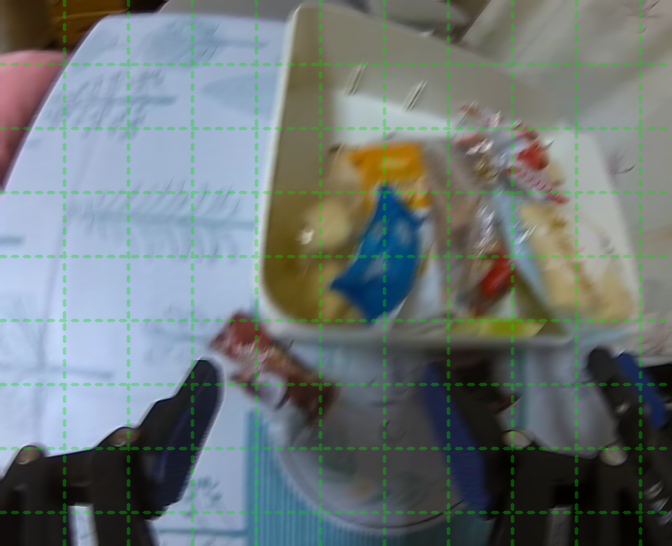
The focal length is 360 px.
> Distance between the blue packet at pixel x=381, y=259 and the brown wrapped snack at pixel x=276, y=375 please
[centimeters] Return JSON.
{"estimate_cm": 9.9}
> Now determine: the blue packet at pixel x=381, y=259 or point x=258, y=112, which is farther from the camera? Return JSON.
{"estimate": "point x=258, y=112"}
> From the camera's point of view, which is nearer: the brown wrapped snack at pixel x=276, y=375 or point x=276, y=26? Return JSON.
{"estimate": "brown wrapped snack at pixel x=276, y=375"}
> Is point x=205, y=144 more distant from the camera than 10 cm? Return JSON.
{"estimate": true}
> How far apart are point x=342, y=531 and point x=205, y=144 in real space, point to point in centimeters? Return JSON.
{"estimate_cm": 30.0}
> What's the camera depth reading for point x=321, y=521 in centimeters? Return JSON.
{"estimate_cm": 19.4}
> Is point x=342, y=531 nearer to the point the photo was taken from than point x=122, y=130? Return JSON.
{"estimate": true}
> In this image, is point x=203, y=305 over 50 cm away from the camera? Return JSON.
{"estimate": false}
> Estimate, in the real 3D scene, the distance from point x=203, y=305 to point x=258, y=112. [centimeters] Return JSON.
{"estimate_cm": 16.9}
